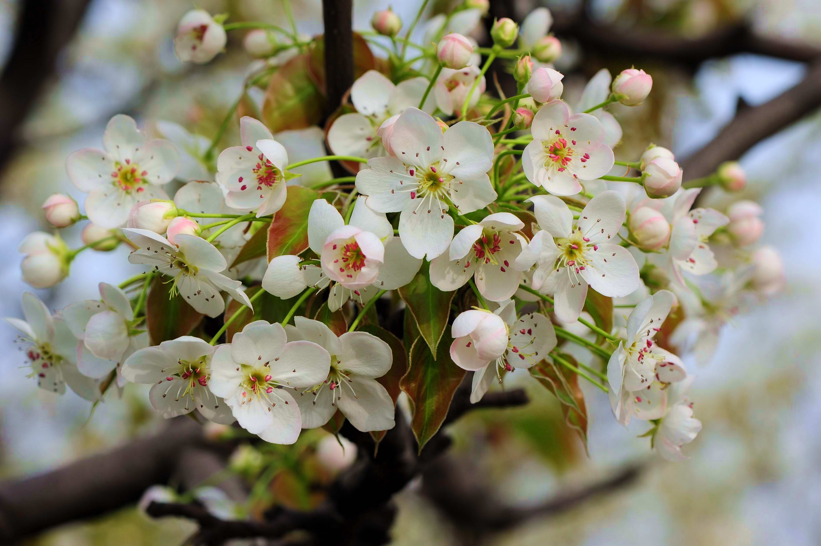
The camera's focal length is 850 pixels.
Input: Compute the depth of the young leaf at pixel x=429, y=388 in camera coordinates.
Output: 18.4 cm
Input: Ignore everything else; how wide is the young leaf at pixel x=429, y=388?
Output: 1.2 cm
Input: 1 cm of clearance, enough for the open blossom facing camera at pixel x=430, y=179? (yes/no)
Output: no
Input: How far apart, point to point, are the young leaf at pixel x=429, y=388 and the open blossom facing camera at pixel x=430, y=179?
Output: 4.5 cm
Input: Report the depth value at the white pear blossom at pixel x=347, y=256.
Output: 16.5 cm
Input: Give an estimate of the overall length of the white pear blossom at pixel x=347, y=256.
Output: 3.1 cm
